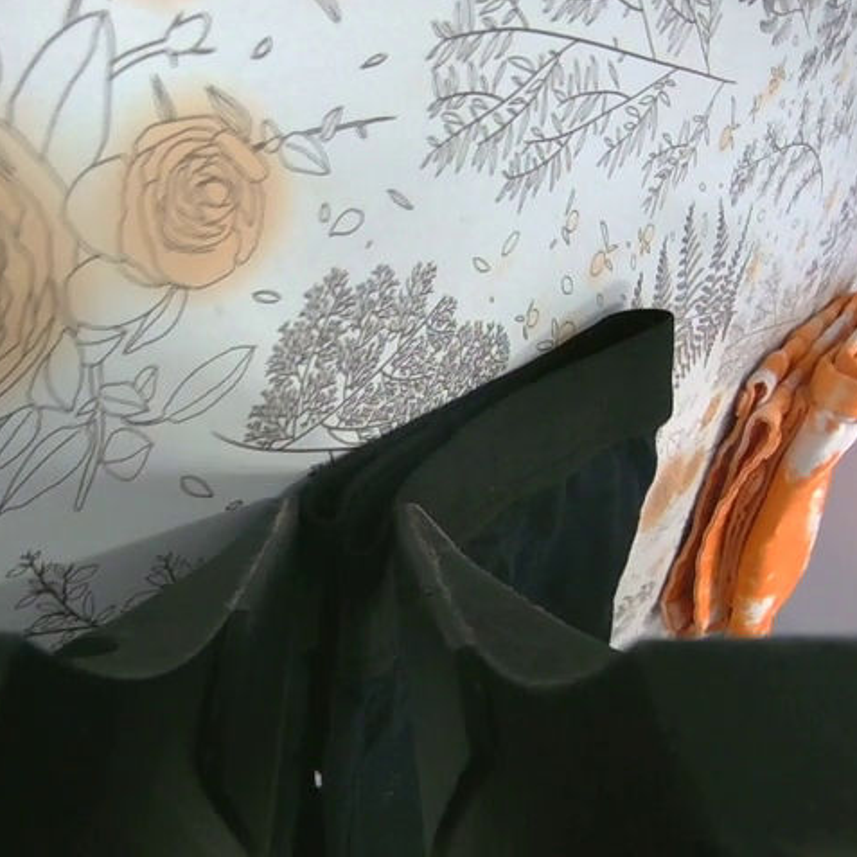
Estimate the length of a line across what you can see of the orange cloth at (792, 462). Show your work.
Real size ≈ 6.5 cm
Opposite edges: (730, 430), (829, 482)
Size in the image = √((829 - 730)² + (482 - 430)²) = 112 px
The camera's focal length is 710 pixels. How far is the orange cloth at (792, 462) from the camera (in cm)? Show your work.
Depth = focal length × real size / size in the image = 710 × 6.5 / 112 = 41.2 cm
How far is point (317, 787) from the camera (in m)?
0.190
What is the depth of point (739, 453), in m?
0.415
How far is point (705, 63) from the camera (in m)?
0.217
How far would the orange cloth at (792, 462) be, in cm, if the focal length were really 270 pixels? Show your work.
Depth = focal length × real size / size in the image = 270 × 6.5 / 112 = 15.7 cm
